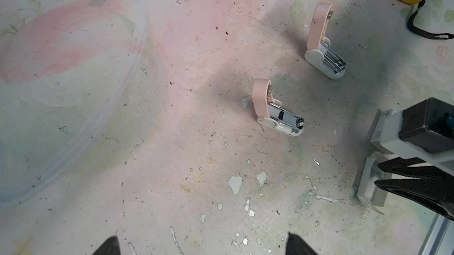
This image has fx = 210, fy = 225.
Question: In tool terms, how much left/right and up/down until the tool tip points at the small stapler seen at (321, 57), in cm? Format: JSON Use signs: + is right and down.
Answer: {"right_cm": 17.0, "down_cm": -3.0}

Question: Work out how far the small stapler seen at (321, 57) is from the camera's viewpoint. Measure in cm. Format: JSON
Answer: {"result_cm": 29.4}

